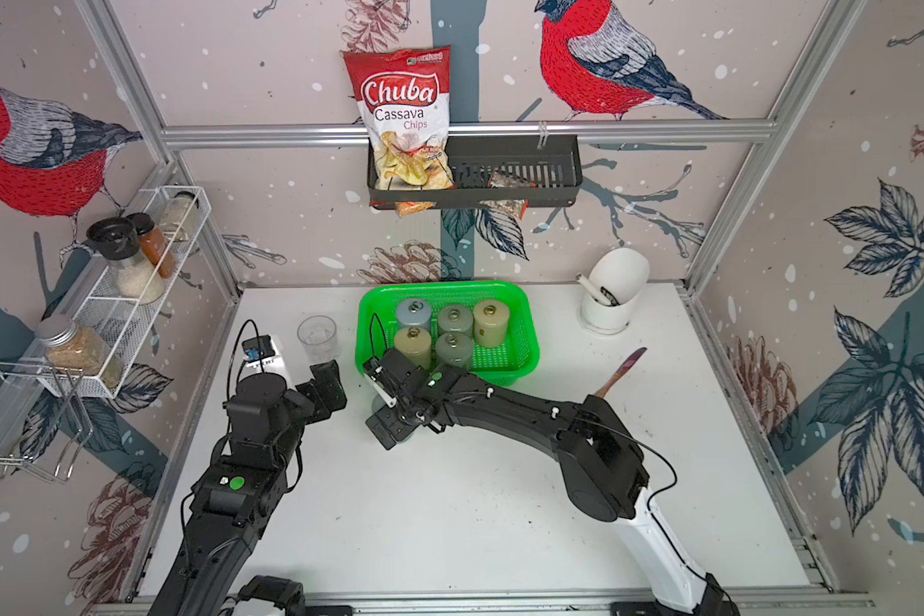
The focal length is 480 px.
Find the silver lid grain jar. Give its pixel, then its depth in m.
(80, 350), 0.611 m
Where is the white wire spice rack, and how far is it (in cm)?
(90, 350), 62.3 cm
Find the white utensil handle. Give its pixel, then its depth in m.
(597, 295), 1.061 m
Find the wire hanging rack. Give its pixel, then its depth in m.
(63, 370), 0.608 m
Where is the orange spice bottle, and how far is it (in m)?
(152, 242), 0.763 m
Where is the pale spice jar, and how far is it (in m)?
(176, 210), 0.875 m
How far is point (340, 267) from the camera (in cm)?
123.5
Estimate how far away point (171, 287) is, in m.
0.81
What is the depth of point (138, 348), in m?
0.72
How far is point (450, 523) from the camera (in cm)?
86.0
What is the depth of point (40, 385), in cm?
63.7
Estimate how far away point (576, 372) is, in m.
1.06
